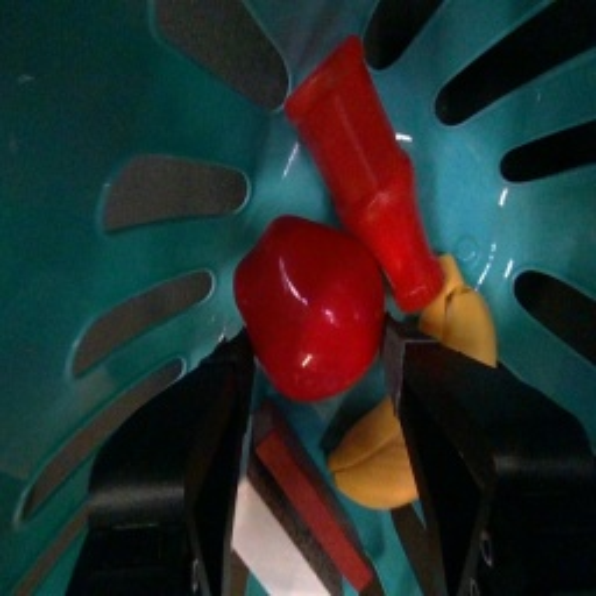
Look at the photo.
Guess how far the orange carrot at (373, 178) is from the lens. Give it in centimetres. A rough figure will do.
12 cm
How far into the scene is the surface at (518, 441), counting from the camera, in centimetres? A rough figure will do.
7 cm
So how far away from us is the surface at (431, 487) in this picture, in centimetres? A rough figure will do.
11 cm
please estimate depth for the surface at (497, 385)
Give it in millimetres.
89 mm
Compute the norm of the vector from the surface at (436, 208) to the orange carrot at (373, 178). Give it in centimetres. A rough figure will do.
4 cm
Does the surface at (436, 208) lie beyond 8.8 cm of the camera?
yes
